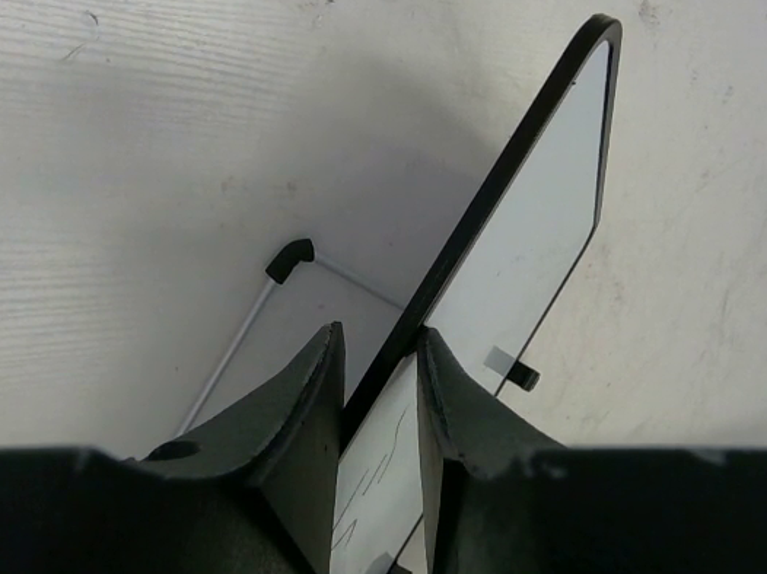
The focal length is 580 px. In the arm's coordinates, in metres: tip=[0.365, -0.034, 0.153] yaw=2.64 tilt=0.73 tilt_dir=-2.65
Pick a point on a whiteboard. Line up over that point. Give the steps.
Whiteboard: at (508, 260)
Going straight down, the gripper lands at: (383, 340)
Gap right in the picture ≈ 0.051 m
Gap up in the picture ≈ 0.011 m
Picture right, in the arm's axes = (cos(yaw), sin(yaw)) = (cos(2.64), sin(2.64)) = (-0.877, 0.481)
Picture up, in the arm's axes = (-sin(yaw), cos(yaw)) = (-0.481, -0.877)
Move = gap right * picture right + gap up * picture up = 0.051 * (-0.877, 0.481) + 0.011 * (-0.481, -0.877) = (-0.050, 0.015) m
Goal = tip + move = (0.365, -0.034) + (-0.050, 0.015) = (0.315, -0.019) m
Distance to move = sqrt((-0.050)^2 + 0.015^2) = 0.052 m
Already lined up (within 0.02 m)? 0.052 >= 0.02, so no
